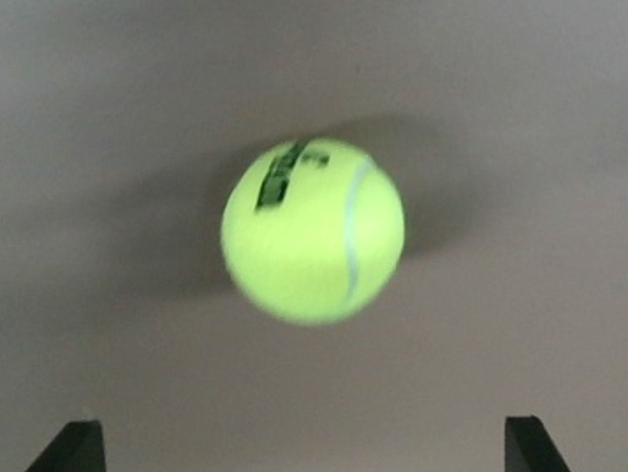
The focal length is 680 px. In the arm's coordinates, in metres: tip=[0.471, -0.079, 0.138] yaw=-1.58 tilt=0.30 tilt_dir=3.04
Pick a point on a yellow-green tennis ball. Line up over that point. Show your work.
Yellow-green tennis ball: pixel (314, 222)
Going straight down, the gripper lands at: (324, 256)
Error right in the picture ≈ -0.004 m
Error up in the picture ≈ 0.011 m
Picture right, in the arm's axes = (cos(yaw), sin(yaw)) = (cos(-1.58), sin(-1.58)) = (-0.009, -1.000)
Picture up, in the arm's axes = (-sin(yaw), cos(yaw)) = (1.000, -0.009)
Move = error right · picture right + error up · picture up = -0.004 · (-0.009, -1.000) + 0.011 · (1.000, -0.009) = (0.011, 0.004) m
Goal = tip + move = (0.471, -0.079) + (0.011, 0.004) = (0.482, -0.075) m
Length of the move = √(0.011² + 0.004²) = 0.012 m
Lined up already (within 0.02 m)? 0.012 < 0.02, so yes
